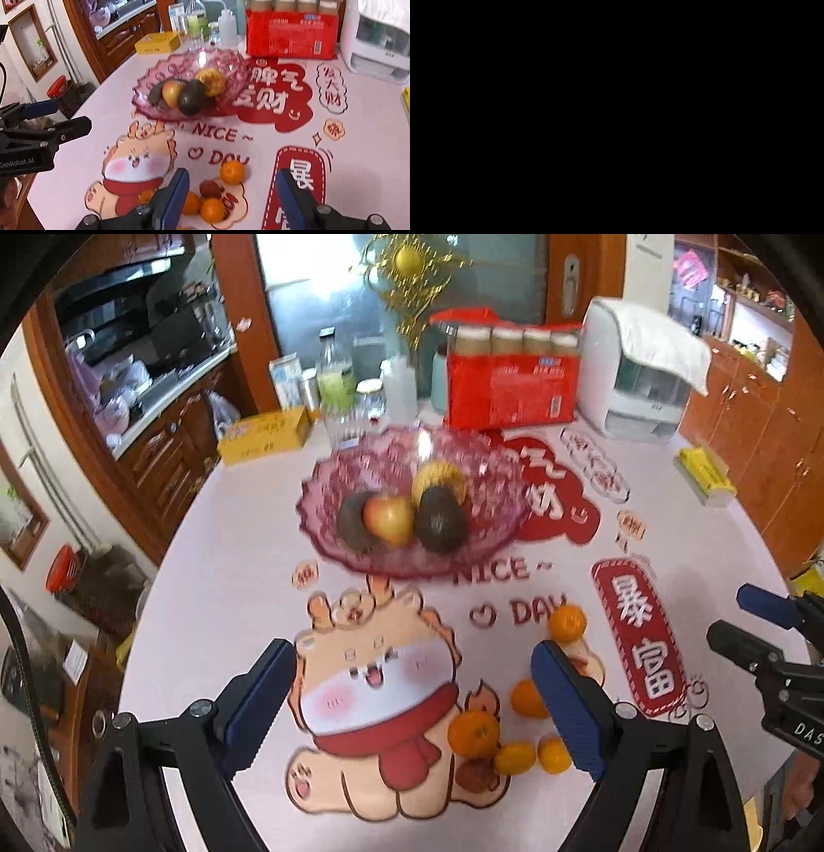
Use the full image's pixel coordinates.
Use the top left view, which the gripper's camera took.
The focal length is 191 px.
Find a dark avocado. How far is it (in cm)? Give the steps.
Position in the image: (191, 101)
Endpoints: (179, 110), (204, 86)
Apparent size = √((204 − 179)² + (110 − 86)²) = 35 px
Physical size ≈ 7.0 cm
Depth = focal length × physical size / apparent size = 191 × 7.0 / 35 = 38.2 cm
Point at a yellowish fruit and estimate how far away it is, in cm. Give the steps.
Position in the image: (211, 80)
Endpoints: (203, 67), (222, 94)
Apparent size = √((222 − 203)² + (94 − 67)²) = 33 px
Physical size ≈ 7.5 cm
Depth = focal length × physical size / apparent size = 191 × 7.5 / 33 = 43.4 cm
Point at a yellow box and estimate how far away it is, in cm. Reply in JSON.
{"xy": [157, 43], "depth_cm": 63.5}
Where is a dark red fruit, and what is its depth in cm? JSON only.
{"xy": [206, 188], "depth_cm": 28.2}
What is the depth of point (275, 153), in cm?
34.3
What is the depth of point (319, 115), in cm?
39.3
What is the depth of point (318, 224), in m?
0.07
